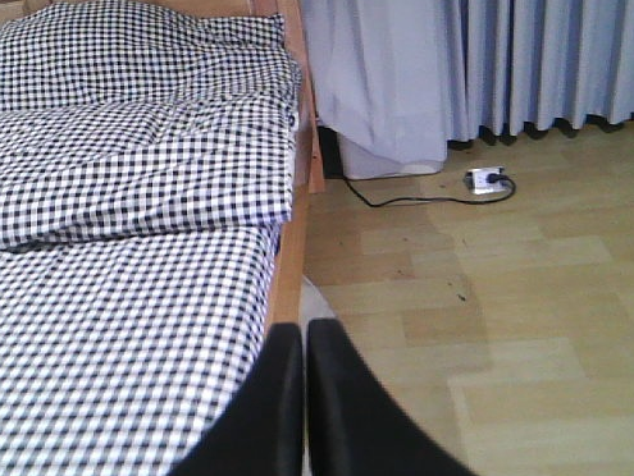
dist the surface at (173, 96) to the surface at (170, 0) = 42.8 cm
dist the surface at (203, 222) to the surface at (126, 193) = 13.8 cm
dist the surface at (551, 475) to the surface at (238, 132) = 82.0 cm
far object the surface at (173, 96) vs the surface at (238, 132) = the surface at (173, 96)
the surface at (203, 222) z-depth = 104.0 cm
lens-to-surface at (551, 475) distance = 116.0 cm
sensor-to-surface at (300, 380) distance = 9.7 cm
